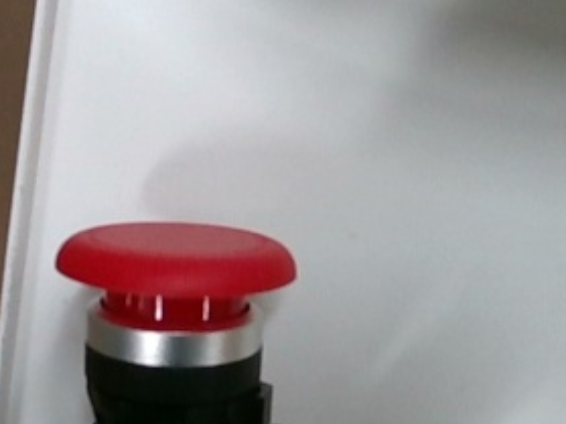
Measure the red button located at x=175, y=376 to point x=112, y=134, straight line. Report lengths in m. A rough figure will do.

0.05 m

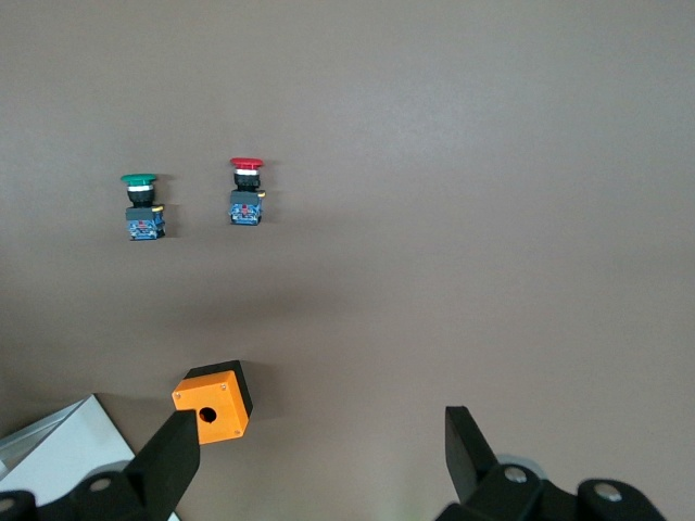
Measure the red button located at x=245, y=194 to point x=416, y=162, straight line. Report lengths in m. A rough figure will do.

0.21 m

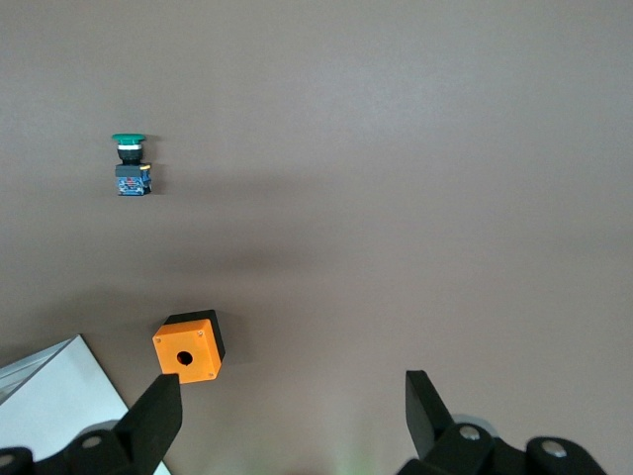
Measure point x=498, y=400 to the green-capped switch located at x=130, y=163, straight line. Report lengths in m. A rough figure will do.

0.66 m

